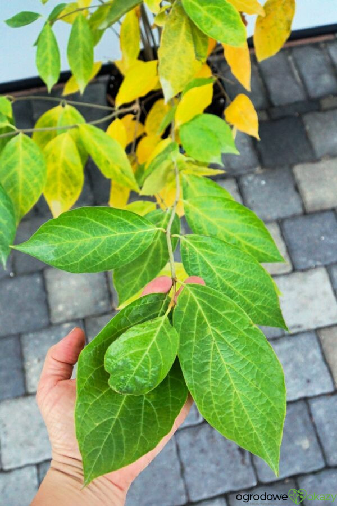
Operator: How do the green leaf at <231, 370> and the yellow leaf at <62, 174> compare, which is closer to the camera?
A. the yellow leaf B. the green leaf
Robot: B
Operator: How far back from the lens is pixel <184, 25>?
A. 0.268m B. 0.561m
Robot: B
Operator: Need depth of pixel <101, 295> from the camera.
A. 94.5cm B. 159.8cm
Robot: A
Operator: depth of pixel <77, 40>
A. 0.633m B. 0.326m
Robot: A
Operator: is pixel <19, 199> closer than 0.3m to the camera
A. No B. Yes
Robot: A
